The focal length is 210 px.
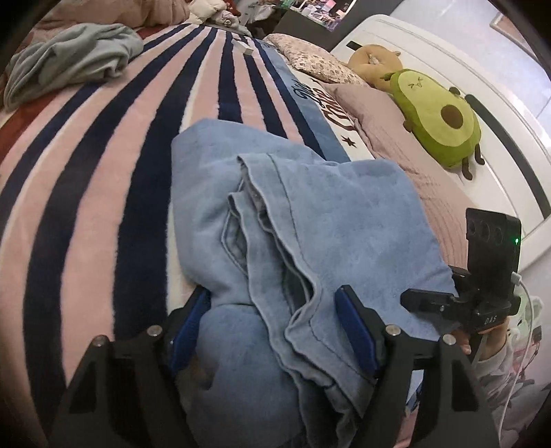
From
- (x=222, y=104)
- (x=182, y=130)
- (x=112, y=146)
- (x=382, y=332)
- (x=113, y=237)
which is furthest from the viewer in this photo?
(x=222, y=104)

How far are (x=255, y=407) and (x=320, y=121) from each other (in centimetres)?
42.8

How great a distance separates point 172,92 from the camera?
0.703 feet

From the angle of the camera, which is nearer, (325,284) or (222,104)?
(325,284)

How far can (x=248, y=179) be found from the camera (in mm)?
119

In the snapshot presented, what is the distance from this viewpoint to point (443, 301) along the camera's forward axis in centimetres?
12.6

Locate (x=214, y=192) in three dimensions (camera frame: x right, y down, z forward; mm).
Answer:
(-35, -23, 121)

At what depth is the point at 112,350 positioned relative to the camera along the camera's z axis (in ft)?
0.18

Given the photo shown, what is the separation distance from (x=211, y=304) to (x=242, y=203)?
0.189 feet

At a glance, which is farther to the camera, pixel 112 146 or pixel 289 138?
pixel 289 138

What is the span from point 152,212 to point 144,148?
7.0cm

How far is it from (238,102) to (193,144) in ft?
0.57

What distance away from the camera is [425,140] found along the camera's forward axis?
46.0 centimetres

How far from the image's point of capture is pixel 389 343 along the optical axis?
65 millimetres

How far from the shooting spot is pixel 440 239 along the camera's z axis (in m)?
0.27

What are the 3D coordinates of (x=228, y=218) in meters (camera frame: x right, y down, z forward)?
(-0.025, -0.007, 0.117)

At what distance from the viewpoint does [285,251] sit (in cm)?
10.5
